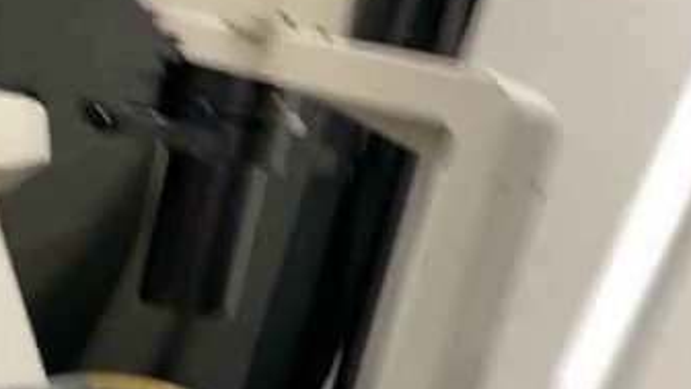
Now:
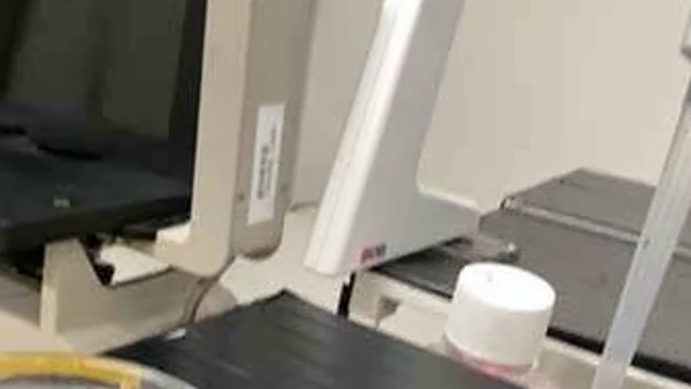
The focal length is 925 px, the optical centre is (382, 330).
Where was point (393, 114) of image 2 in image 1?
out of view
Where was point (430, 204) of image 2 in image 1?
out of view
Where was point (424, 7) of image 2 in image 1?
out of view
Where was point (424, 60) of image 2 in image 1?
out of view
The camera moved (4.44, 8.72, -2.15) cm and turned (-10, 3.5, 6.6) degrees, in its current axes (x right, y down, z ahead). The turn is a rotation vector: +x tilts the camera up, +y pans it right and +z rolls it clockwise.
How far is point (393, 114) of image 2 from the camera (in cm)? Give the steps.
In image 1: out of view, so can't triangulate
Depth ≈ 39.9 cm
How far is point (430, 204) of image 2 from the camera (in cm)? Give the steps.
In image 1: out of view, so can't triangulate
Depth ≈ 45.9 cm
